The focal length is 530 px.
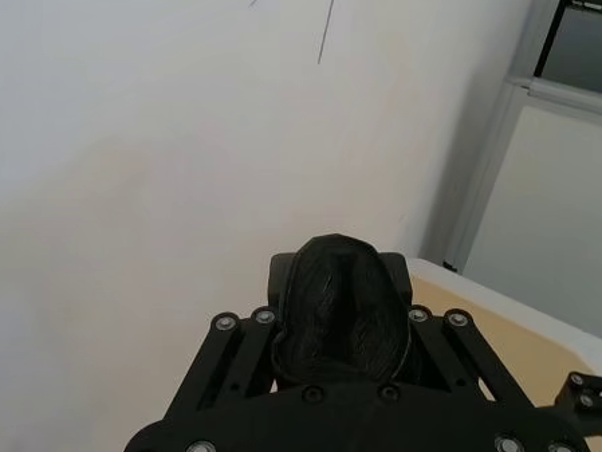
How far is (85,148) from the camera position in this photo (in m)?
0.212

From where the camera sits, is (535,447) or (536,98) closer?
(535,447)

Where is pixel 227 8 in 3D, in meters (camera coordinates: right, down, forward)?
(-0.035, -0.103, 0.252)

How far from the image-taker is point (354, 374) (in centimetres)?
14.3

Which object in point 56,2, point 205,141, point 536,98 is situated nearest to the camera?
point 56,2

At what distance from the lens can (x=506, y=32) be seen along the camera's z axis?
35.37 inches

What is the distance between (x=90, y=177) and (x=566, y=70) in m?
1.070

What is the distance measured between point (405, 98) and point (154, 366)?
1.188 ft

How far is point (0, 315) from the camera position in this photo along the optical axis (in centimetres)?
20.5

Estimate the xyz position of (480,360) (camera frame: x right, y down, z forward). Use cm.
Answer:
(4.8, 3.6, 13.9)

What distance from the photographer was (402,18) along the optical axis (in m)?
0.450

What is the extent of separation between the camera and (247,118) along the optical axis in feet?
1.001

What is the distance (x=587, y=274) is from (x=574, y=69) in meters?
0.477

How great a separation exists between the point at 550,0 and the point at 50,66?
42.36 inches

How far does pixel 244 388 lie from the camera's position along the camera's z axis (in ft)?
0.441

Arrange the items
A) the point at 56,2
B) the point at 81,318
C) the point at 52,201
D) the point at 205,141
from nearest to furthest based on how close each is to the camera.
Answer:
the point at 56,2 → the point at 52,201 → the point at 81,318 → the point at 205,141

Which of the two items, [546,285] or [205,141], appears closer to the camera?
[205,141]

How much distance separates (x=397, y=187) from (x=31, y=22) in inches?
19.62

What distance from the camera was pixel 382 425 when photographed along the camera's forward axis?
0.350ft

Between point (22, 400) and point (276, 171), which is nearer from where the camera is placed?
point (22, 400)

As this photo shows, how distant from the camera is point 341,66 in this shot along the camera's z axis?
1.255ft

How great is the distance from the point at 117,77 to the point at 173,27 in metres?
0.035

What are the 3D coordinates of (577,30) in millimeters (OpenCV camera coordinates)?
(543, -385, 1008)
